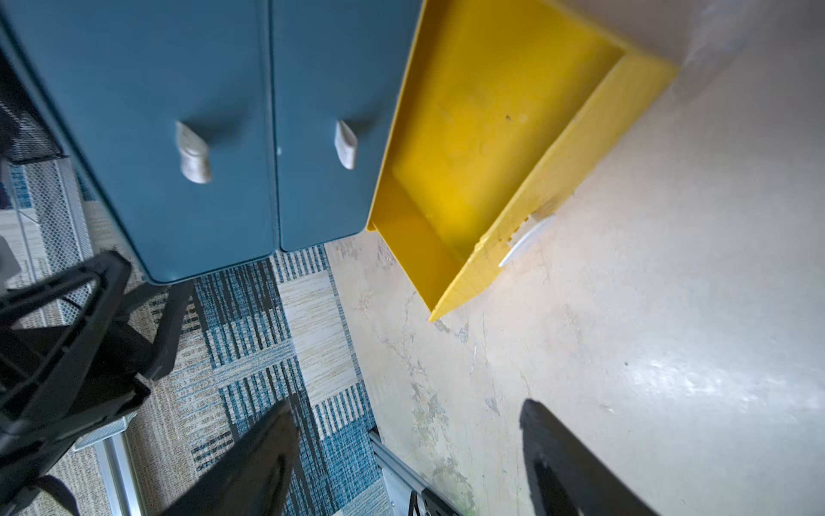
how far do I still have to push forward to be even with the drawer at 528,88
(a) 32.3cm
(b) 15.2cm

(b) 15.2cm

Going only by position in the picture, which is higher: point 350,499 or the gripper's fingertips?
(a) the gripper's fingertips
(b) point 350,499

(a) the gripper's fingertips

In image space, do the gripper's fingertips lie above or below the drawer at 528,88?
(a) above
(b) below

(b) below

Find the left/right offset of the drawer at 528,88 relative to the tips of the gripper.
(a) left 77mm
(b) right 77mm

(b) right 77mm

